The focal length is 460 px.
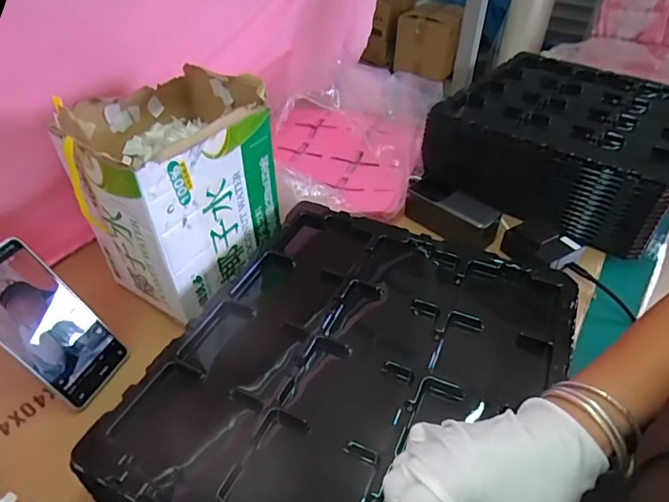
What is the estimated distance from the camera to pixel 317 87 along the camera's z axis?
96.1 cm

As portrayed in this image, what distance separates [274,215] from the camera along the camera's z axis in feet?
1.94

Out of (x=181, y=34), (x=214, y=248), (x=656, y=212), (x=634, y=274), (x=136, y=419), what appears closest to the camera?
(x=136, y=419)

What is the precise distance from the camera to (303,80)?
93.9cm

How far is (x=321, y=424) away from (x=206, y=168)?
0.28m

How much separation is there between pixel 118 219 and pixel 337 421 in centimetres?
29.5

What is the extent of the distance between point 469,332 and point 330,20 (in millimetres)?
691

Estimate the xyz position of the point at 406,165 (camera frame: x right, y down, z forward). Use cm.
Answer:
(11.2, -13.3, 71.7)

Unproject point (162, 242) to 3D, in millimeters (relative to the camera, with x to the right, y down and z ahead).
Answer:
(-166, -8, 444)

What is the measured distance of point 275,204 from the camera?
1.926ft

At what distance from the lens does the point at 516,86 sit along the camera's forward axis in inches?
31.79

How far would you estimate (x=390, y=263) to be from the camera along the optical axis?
53.2 centimetres

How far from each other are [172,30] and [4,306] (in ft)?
1.95

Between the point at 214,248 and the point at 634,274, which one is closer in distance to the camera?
the point at 214,248

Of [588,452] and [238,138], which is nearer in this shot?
[588,452]

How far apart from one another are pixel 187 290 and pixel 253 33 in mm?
556

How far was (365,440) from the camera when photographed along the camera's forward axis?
0.46 meters

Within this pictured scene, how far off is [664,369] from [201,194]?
1.376ft

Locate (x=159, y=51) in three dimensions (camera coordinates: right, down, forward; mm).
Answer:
(-317, -361, 834)

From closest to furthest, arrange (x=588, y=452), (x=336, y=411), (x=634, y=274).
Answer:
(x=588, y=452)
(x=336, y=411)
(x=634, y=274)

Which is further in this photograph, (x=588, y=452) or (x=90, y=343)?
(x=90, y=343)

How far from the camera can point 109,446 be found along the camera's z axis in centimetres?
36.0

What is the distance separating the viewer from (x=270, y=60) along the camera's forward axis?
2.934 ft
